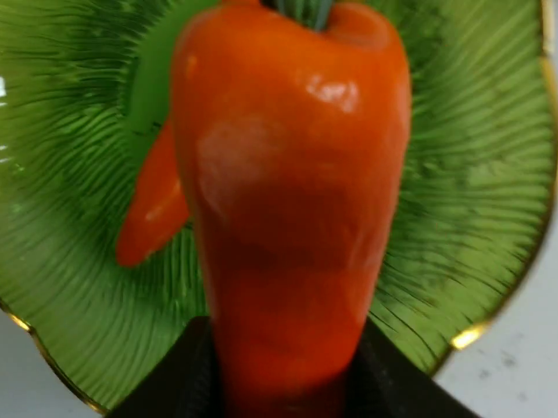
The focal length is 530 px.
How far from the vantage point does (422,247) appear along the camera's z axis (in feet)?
0.612

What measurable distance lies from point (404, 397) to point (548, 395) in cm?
15.2

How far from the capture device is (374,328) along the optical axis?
10.7cm

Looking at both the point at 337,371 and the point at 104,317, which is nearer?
the point at 337,371

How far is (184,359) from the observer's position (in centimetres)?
9.3

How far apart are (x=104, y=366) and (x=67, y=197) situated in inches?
3.27

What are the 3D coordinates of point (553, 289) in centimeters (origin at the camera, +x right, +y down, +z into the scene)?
(10.2, 3.0, 20.0)

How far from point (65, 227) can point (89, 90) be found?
0.220 feet

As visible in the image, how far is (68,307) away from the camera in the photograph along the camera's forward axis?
23.8cm

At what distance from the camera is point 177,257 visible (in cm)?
24.2

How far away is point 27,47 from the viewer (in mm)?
246

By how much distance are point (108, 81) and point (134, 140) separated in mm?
31

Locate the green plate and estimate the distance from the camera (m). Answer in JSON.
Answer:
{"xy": [52, 231], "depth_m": 0.249}

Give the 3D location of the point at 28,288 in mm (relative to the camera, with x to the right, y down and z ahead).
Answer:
(-114, 36, 238)

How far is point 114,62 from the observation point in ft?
0.817

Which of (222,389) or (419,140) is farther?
(419,140)

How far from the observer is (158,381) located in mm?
86

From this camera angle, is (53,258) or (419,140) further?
(53,258)

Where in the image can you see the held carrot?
(285, 173)
